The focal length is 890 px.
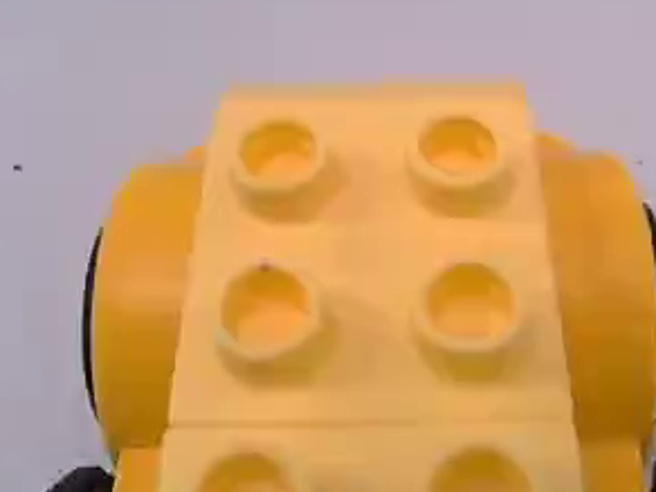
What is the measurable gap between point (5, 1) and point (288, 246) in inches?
4.16

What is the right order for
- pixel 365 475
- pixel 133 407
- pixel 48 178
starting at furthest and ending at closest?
pixel 48 178 > pixel 133 407 > pixel 365 475

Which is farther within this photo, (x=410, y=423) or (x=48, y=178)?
(x=48, y=178)

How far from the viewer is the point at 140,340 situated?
0.086m

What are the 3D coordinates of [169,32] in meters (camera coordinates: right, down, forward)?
(-0.026, -0.036, 0.148)

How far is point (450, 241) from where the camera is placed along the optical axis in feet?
0.247

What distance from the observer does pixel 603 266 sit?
8.5 cm

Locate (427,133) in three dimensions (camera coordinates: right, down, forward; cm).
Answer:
(0.9, -1.0, 8.0)

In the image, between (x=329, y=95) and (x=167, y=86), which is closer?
(x=329, y=95)

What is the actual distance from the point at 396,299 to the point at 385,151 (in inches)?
0.59

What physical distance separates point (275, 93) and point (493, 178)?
0.023 metres

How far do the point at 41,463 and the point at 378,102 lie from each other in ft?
0.202

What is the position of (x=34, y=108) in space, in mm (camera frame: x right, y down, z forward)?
(-46, -22, 142)

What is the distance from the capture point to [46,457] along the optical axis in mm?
110

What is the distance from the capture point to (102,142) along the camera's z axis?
136 millimetres

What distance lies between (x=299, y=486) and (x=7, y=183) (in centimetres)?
8.7

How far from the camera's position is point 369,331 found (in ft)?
0.236

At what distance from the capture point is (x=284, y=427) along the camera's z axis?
0.069 m

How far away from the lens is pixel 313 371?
7.1cm

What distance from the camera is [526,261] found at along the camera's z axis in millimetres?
74

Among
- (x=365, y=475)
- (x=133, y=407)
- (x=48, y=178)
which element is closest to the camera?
(x=365, y=475)

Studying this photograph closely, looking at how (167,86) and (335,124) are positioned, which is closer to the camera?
(335,124)

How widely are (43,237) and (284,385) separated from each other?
6.9 centimetres
